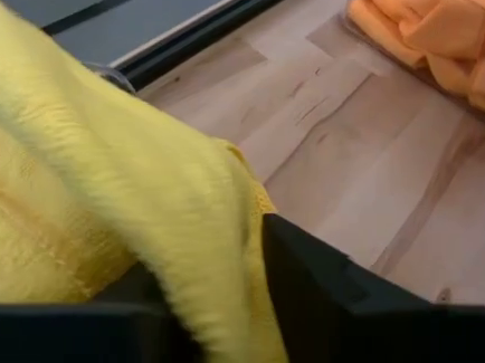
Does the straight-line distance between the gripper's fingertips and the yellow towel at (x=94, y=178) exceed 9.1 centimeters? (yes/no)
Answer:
no
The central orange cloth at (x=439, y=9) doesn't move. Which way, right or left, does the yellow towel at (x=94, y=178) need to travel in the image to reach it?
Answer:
right
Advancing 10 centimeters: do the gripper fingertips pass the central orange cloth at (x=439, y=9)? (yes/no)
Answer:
no
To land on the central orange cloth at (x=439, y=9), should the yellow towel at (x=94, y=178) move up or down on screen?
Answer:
up
